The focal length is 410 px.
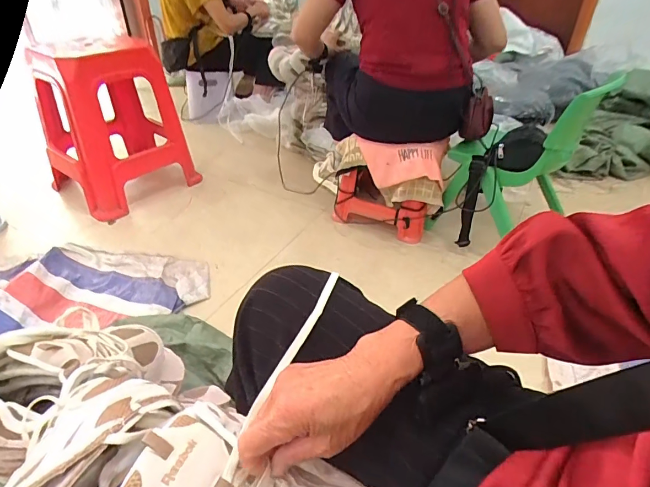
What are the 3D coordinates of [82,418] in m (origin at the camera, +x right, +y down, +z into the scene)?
(-0.216, 0.157, 0.363)

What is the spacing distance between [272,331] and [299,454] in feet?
0.439

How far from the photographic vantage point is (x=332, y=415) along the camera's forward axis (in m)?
0.309

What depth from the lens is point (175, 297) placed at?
3.470ft

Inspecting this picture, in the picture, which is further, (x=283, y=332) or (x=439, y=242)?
(x=439, y=242)

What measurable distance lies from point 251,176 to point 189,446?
148.5 centimetres

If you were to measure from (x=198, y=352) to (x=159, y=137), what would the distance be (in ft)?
4.045

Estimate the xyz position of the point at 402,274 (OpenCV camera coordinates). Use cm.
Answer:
(24.2, 9.7, 126.7)

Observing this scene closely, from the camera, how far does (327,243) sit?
1.328 m

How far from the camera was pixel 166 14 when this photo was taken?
203.4 centimetres

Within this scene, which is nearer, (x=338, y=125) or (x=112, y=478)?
(x=112, y=478)

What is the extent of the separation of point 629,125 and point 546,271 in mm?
1675

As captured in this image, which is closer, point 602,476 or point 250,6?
point 602,476

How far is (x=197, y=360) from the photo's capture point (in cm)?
84.0

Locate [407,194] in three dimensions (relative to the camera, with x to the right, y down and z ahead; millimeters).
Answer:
(240, -143, 1177)

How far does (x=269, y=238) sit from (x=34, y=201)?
97.2 centimetres

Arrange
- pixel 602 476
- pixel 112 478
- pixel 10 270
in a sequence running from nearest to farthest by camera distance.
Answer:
pixel 602 476
pixel 112 478
pixel 10 270

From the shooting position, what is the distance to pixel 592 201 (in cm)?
152.2

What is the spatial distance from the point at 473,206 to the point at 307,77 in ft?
2.517

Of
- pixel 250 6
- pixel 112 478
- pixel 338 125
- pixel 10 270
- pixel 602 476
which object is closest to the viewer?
pixel 602 476

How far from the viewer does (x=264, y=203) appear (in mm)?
1428

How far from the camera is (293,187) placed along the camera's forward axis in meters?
1.498

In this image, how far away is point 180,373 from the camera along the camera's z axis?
2.229 feet
